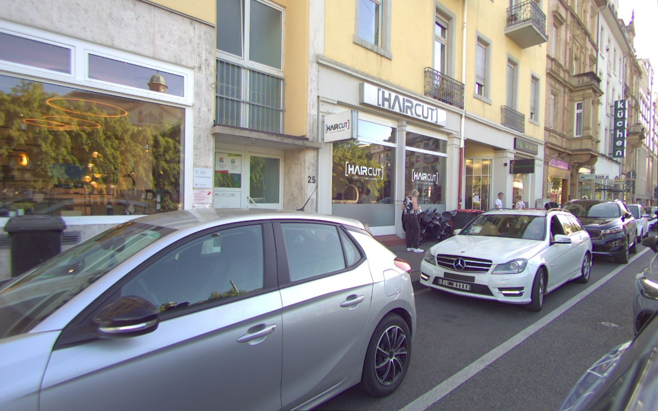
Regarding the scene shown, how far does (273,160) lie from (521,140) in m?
12.8

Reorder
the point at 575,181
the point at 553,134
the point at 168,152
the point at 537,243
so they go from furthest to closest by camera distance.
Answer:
the point at 575,181
the point at 553,134
the point at 168,152
the point at 537,243

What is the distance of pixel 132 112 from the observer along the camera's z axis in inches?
377

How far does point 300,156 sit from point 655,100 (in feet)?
218

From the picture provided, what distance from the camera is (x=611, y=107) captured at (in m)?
28.3

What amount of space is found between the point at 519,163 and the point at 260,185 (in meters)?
12.0

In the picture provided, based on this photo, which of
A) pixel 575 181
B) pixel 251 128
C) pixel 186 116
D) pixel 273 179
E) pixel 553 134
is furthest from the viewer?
pixel 575 181

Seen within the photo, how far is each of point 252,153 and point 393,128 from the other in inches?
183

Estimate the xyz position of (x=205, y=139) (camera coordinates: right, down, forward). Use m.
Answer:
(-2.16, -1.09, 6.15)

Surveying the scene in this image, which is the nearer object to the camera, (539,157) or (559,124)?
(539,157)

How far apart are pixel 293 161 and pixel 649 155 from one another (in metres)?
58.5

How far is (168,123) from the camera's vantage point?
7377mm

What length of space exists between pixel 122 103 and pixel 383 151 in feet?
22.4

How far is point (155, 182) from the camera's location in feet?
26.4

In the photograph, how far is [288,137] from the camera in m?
7.08

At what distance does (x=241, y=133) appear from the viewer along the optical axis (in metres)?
6.42

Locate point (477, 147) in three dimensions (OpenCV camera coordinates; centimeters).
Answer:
(690, -235, 1534)

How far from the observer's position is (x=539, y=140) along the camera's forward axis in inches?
689

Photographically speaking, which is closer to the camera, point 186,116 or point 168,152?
point 186,116

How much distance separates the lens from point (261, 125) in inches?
308

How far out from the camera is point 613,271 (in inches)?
300

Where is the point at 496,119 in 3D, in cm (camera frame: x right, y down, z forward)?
(707, -326, 1401)

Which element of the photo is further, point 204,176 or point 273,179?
point 273,179
